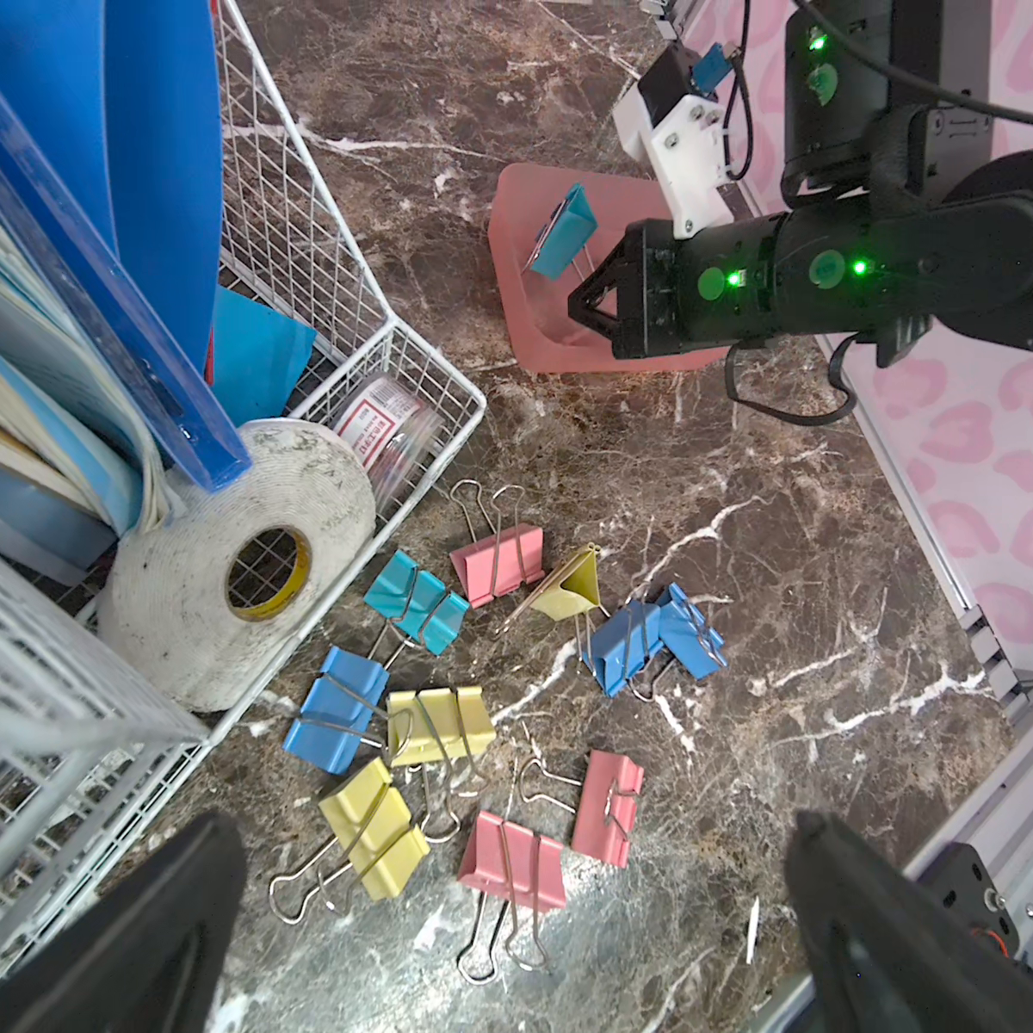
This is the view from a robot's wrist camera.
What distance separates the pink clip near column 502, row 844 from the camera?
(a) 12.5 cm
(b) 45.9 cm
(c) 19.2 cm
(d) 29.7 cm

d

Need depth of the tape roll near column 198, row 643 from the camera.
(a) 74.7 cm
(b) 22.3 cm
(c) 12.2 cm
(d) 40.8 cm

b

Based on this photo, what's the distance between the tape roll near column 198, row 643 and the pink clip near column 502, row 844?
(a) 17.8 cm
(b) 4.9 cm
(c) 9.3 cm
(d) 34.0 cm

a

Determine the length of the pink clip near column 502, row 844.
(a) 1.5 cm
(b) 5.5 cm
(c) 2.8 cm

b

